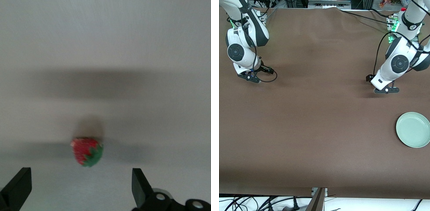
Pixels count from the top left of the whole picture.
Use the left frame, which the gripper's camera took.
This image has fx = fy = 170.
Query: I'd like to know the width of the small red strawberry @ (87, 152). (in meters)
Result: Around 0.030 m
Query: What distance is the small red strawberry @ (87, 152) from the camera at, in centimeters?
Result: Around 17.1 cm
